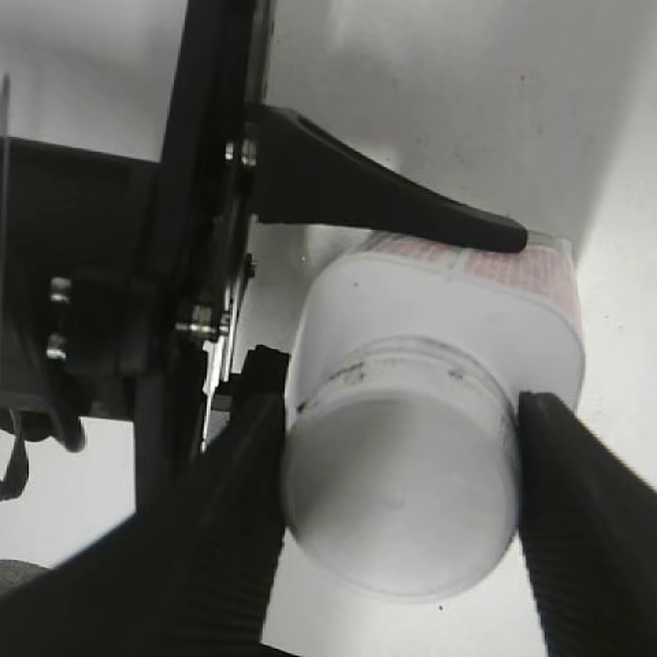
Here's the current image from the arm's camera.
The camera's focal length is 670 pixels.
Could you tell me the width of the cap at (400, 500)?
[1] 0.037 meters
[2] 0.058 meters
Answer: 1
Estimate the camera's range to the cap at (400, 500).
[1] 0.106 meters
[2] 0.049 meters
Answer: 1
